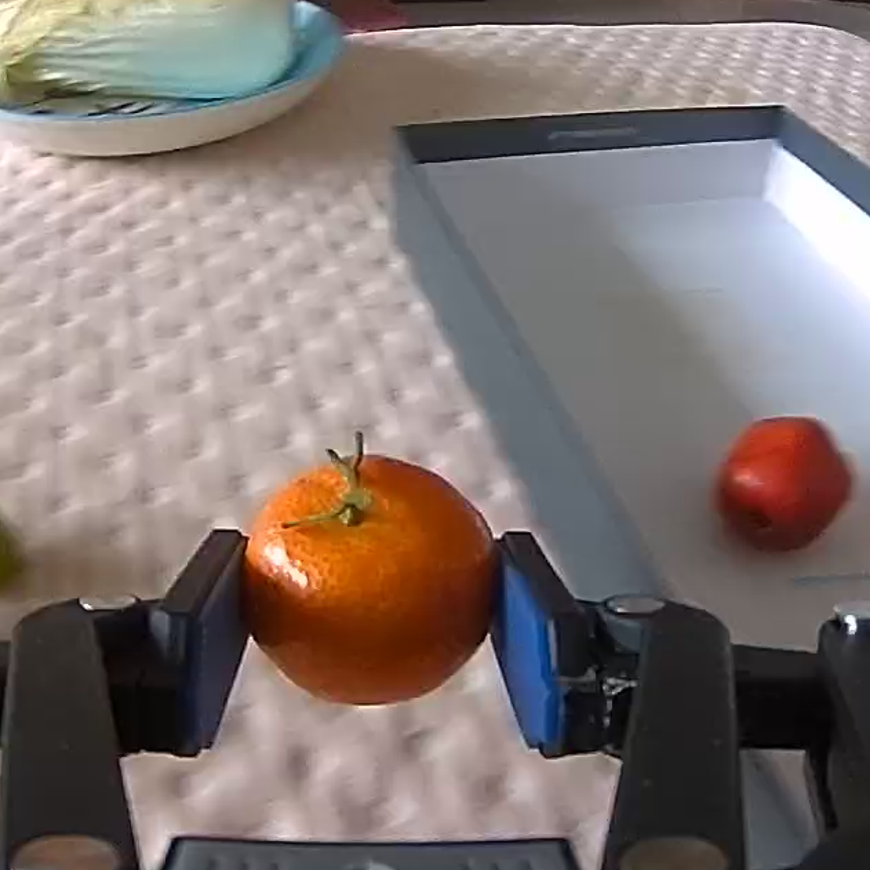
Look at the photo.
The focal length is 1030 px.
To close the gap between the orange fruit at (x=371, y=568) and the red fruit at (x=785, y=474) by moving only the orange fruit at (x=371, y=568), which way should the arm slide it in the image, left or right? Right
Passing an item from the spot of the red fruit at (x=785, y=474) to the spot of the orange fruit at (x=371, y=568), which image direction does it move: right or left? Left
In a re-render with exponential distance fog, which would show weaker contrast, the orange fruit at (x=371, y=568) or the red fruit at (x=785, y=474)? The red fruit
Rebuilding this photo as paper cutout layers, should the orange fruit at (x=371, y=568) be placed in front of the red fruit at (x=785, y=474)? Yes
